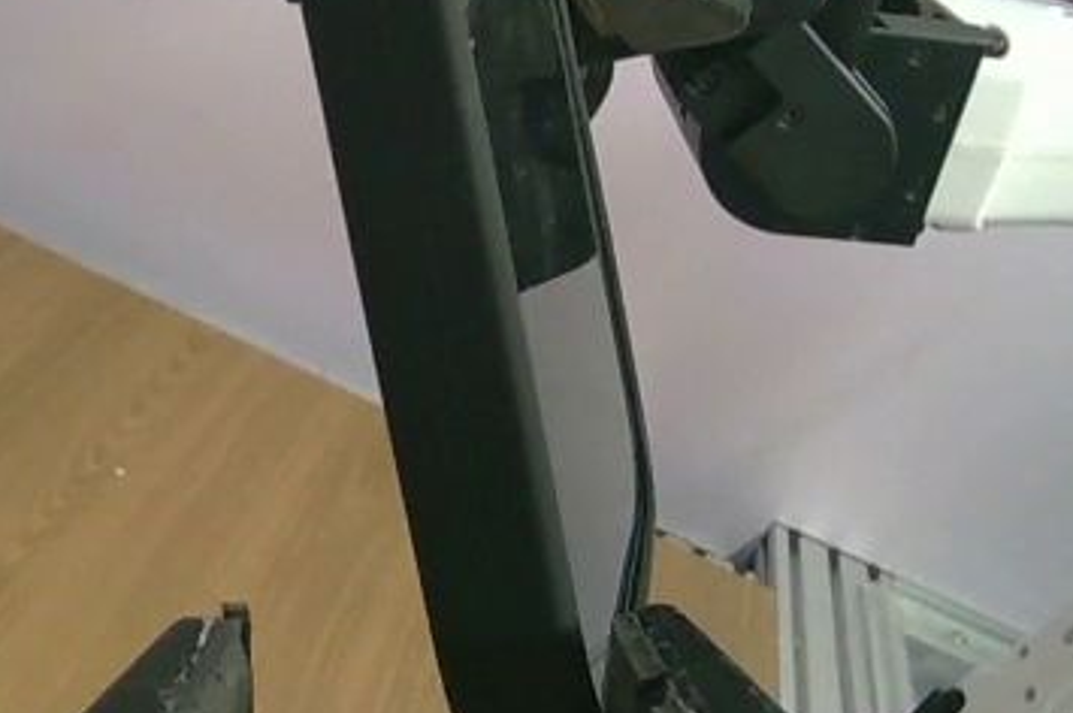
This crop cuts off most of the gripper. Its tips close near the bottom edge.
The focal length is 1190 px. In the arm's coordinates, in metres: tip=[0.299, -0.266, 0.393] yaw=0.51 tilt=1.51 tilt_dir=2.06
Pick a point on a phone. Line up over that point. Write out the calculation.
Phone: at (457, 67)
Spot straight below the gripper: (425, 685)
Gap right in the image ≈ -0.013 m (as if seen from straight overhead; perspective puts the point's pixel right of the landing spot)
Gap up in the image ≈ 0.011 m
Image right, in the arm's axes = (cos(yaw), sin(yaw)) = (cos(0.51), sin(0.51)) = (0.873, 0.488)
Image up, in the arm's axes = (-sin(yaw), cos(yaw)) = (-0.488, 0.873)
Move = gap right * image right + gap up * image up = -0.013 * (0.873, 0.488) + 0.011 * (-0.488, 0.873) = (-0.017, 0.003) m
Goal = tip + move = (0.299, -0.266) + (-0.017, 0.003) = (0.282, -0.263) m
Distance to move = sqrt((-0.017)^2 + 0.003^2) = 0.017 m
Lined up before the move (within 0.02 m)? 0.017 < 0.02, so yes
